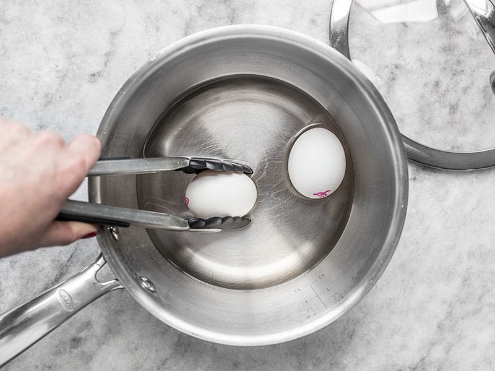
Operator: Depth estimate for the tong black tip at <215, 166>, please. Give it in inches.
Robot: 19.6 inches
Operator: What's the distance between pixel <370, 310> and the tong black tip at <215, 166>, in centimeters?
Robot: 18.5 centimeters
